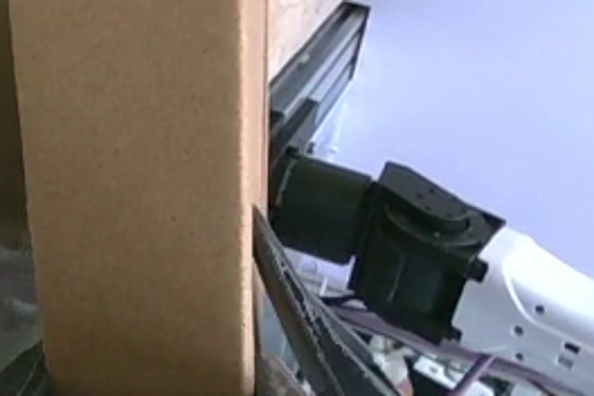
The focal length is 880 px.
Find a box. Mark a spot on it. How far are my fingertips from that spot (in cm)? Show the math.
Where the fingertips would meet: pixel (152, 361), depth ≈ 14.8 cm
Box: pixel (138, 5), depth ≈ 10.7 cm
Forward = object depth - fingertip depth = 10.7 - 14.8 = -4.1 cm
Right of the fingertips ≈ 0.0 cm
Down from the fingertips ≈ -5.0 cm
Distance = sqrt(forward^2 + right^2 + down^2) = sqrt((-4.1)^2 + 0.0^2 + (-5.0)^2) = 6.5 cm
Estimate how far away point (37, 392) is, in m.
0.12
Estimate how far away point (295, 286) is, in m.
0.24
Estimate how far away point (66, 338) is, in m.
0.13
